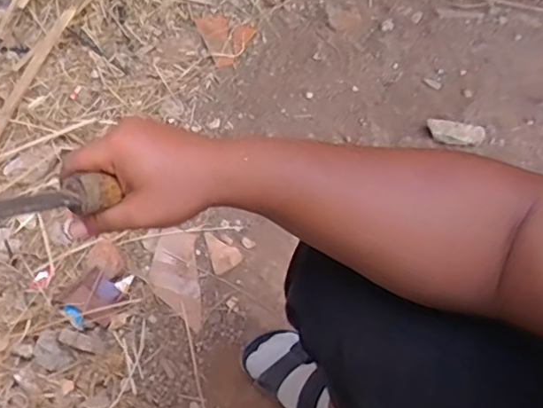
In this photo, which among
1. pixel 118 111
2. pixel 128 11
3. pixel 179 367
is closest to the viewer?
pixel 179 367

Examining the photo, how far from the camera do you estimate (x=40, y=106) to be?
1.01 metres

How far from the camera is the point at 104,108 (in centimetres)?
103.0

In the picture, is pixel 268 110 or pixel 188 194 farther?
pixel 268 110

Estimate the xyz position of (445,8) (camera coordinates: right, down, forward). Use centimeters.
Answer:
(39.3, -45.0, 126.2)

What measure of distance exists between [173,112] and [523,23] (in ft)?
2.60

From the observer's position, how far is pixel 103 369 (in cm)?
80.4

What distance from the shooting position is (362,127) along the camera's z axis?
3.514ft

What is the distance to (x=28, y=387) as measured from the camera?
2.610ft

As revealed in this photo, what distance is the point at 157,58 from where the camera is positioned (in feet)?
3.72

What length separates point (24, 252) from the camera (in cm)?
86.0

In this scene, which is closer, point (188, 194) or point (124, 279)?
point (188, 194)

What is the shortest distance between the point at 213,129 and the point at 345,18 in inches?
16.67

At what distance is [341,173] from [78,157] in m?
0.20

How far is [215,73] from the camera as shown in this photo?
113.5cm

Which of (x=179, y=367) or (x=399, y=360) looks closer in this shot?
(x=399, y=360)

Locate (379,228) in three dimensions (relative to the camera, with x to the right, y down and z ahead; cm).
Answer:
(7.7, 1.7, 40.5)

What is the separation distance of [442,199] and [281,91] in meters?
0.76

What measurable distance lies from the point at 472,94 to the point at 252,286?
604 mm

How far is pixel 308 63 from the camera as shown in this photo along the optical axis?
115.9 centimetres

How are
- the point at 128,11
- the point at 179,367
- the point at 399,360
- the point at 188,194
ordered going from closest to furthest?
the point at 188,194 → the point at 399,360 → the point at 179,367 → the point at 128,11

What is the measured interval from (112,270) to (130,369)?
164 millimetres

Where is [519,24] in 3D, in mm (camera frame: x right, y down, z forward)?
(535, -394, 1227)
